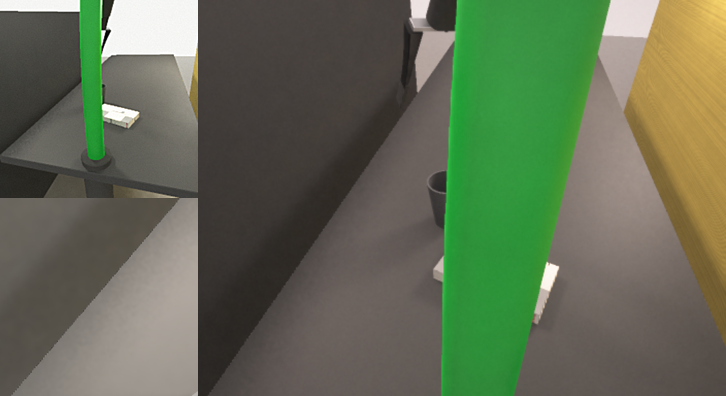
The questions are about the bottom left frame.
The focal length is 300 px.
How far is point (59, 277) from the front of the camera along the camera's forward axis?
0.692m

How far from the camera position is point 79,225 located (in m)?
0.630

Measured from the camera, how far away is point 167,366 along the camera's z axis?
1.193 ft

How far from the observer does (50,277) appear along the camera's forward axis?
67.0 centimetres

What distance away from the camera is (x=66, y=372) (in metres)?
0.407

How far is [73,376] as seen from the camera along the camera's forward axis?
403 mm

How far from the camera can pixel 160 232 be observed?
16.43 inches

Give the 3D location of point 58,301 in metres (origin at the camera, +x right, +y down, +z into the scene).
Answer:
(-0.089, 0.011, 0.745)

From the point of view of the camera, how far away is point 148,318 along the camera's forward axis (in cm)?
38.9

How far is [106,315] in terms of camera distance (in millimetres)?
411
